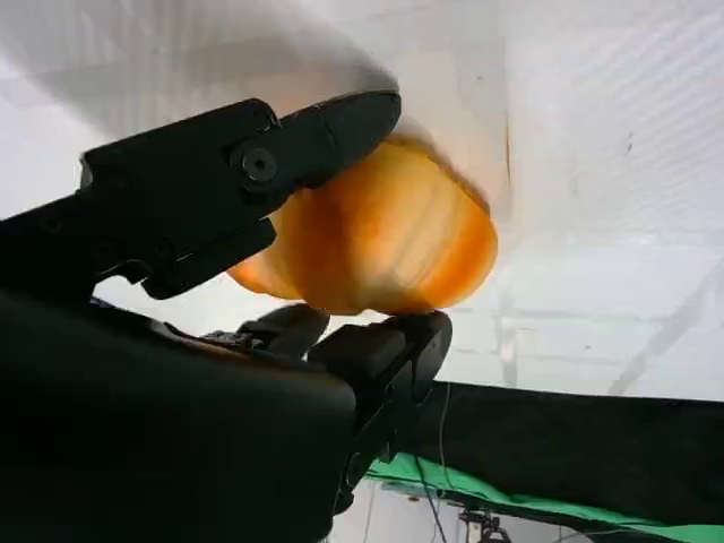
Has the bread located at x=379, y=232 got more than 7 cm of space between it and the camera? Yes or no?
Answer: Yes
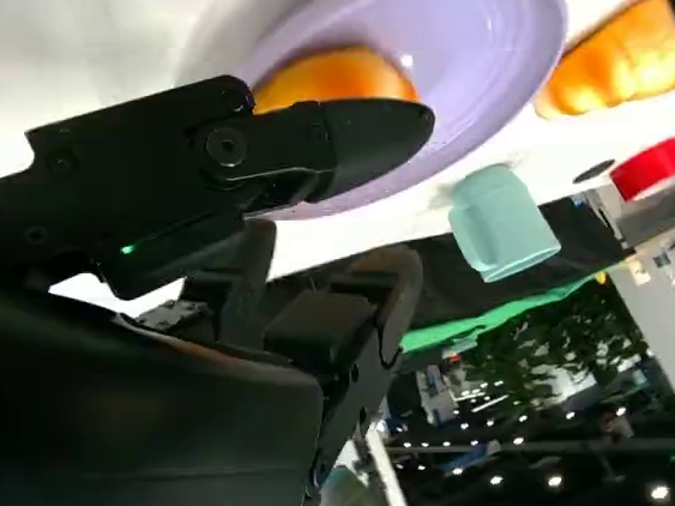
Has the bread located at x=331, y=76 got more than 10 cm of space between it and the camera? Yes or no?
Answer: Yes
